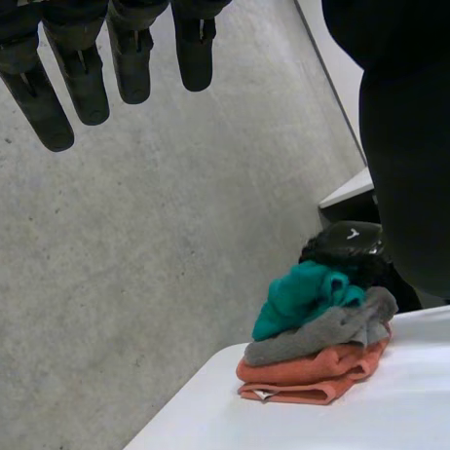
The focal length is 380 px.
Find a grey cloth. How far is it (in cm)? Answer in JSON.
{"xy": [341, 325], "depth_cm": 54.0}
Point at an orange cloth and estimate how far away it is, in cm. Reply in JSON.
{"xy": [318, 379], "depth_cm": 54.6}
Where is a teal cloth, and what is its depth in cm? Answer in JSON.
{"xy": [314, 287], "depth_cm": 56.2}
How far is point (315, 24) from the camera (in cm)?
238.7
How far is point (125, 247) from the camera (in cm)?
82.8
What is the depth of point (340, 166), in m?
2.173
